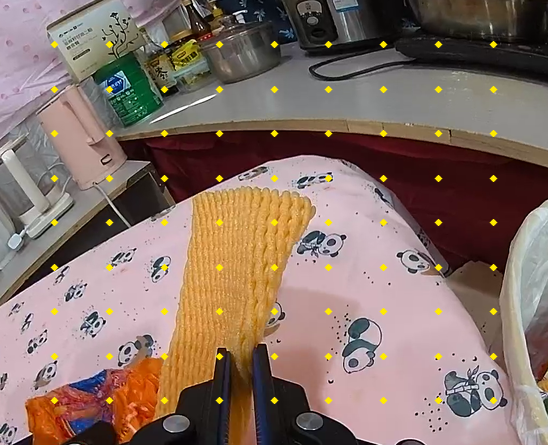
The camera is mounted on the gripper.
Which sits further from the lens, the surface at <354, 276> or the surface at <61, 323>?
The surface at <61, 323>.

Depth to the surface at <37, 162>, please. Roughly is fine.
0.65 m.

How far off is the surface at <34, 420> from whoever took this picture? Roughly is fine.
0.15 m.

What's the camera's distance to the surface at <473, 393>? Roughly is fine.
0.12 m.

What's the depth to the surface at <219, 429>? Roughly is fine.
0.07 m.

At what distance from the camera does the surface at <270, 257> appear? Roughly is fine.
0.13 m.

